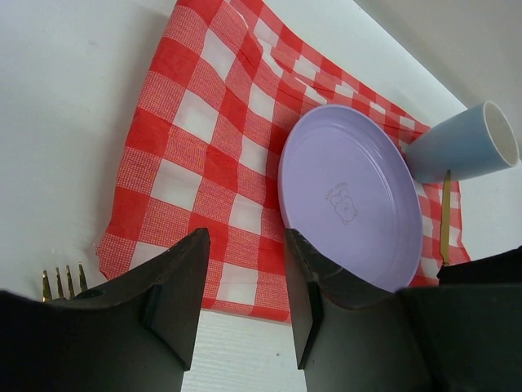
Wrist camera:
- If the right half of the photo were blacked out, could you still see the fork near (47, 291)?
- Yes.
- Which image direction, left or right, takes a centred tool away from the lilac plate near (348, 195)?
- Left.
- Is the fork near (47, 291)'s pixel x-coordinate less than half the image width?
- Yes.
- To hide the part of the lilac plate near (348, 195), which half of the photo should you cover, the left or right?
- Right.
